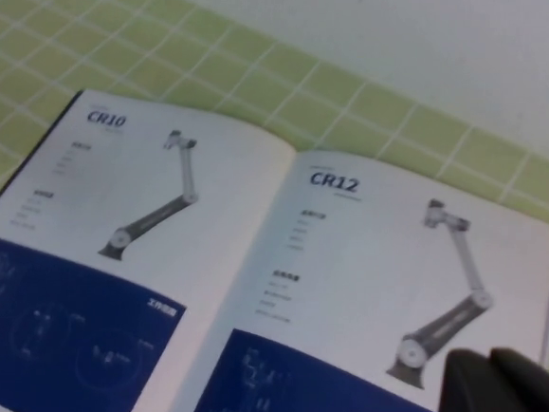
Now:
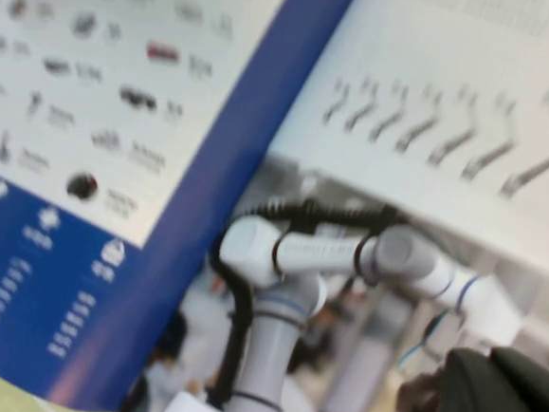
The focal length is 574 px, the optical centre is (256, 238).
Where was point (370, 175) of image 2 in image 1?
[272, 334]
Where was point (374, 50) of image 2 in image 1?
[269, 266]
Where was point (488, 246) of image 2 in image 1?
[339, 370]
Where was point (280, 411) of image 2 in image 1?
out of view
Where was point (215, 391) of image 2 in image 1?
out of view
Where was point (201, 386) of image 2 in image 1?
out of view
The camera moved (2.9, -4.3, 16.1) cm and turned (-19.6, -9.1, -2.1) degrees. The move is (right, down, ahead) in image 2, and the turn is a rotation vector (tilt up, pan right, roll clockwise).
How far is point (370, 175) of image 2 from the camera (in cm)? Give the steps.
In image 1: (272, 334)
Lens distortion: small
With the camera's turn undone = (272, 334) rotated by (19.6, 9.1, 2.1) degrees = (365, 138)
Shift in y = 138 - 175 = -37 px
Pixels from centre = 138 - 238 = -100 px
Depth = (focal length * move down - pixels from centre * move ahead) / shift = (574 * (-4.3) - (-100) * 16.1) / (-37) = (-2468.2 - (-1610)) / (-37) = -858.2 / (-37) = 23.2 cm
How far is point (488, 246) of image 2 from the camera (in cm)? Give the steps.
In image 1: (339, 370)
Lens distortion: small
With the camera's turn undone = (339, 370) rotated by (19.6, 9.1, 2.1) degrees = (432, 177)
Shift in y = 177 - 246 = -69 px
Pixels from centre = 177 - 238 = -61 px
Depth = (focal length * move down - pixels from centre * move ahead) / shift = (574 * (-4.3) - (-61) * 16.1) / (-69) = (-2468.2 - (-982.1)) / (-69) = -1486.1 / (-69) = 21.5 cm
